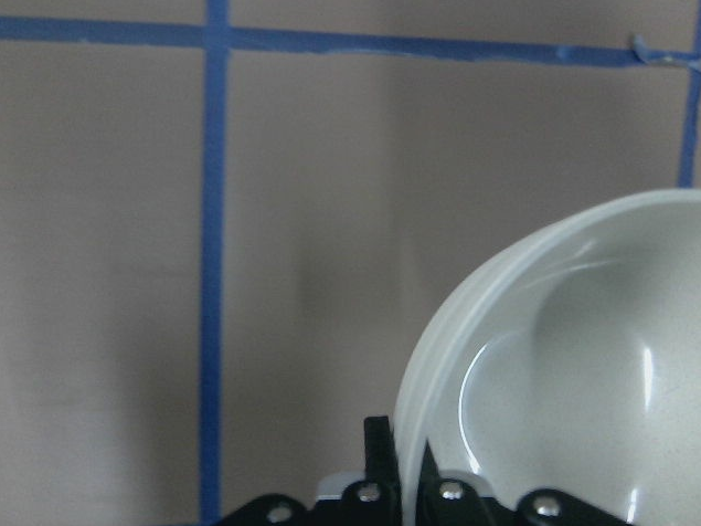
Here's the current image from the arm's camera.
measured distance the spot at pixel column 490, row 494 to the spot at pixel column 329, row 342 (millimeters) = 141
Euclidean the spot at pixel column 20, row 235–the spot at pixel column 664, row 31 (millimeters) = 330
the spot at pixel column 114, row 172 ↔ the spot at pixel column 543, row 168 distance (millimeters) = 207
